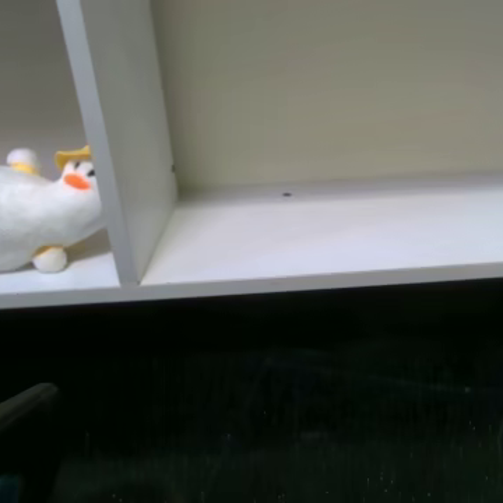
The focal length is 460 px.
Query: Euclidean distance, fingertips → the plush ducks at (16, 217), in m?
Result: 0.290 meters
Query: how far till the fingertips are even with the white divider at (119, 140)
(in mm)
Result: 219 millimeters
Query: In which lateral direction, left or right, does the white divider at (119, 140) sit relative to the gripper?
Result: left
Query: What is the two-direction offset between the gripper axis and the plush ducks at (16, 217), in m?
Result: left by 0.190 meters and down by 0.052 meters
